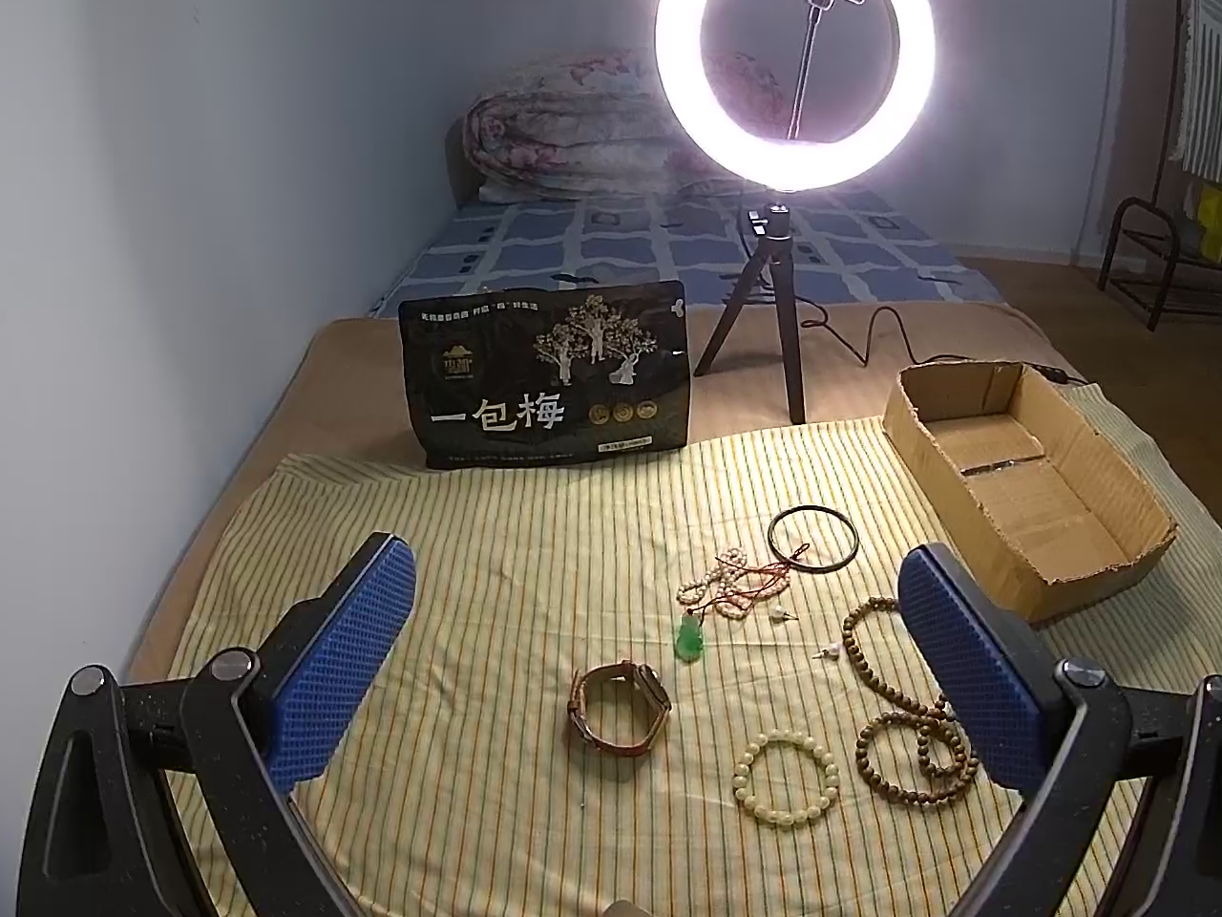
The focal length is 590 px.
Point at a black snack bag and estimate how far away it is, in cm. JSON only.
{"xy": [544, 375], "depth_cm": 47.0}
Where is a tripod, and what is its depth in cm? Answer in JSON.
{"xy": [779, 223], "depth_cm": 50.5}
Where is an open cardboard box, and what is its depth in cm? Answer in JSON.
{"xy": [1021, 485], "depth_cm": 44.0}
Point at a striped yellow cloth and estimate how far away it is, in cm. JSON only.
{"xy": [477, 777], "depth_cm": 26.3}
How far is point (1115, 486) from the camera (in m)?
0.378
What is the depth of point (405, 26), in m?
0.854
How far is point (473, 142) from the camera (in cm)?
114.3
